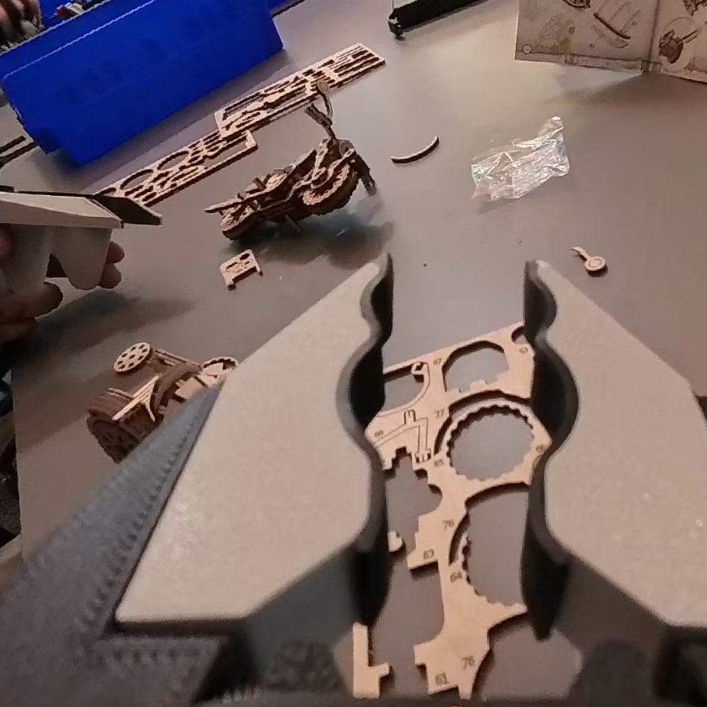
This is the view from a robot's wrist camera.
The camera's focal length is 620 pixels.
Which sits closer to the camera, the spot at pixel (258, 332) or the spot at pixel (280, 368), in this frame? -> the spot at pixel (280, 368)
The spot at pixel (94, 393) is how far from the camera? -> 37.2 cm
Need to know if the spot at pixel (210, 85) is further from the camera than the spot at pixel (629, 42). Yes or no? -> yes
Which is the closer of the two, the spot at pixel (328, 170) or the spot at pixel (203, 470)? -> the spot at pixel (203, 470)
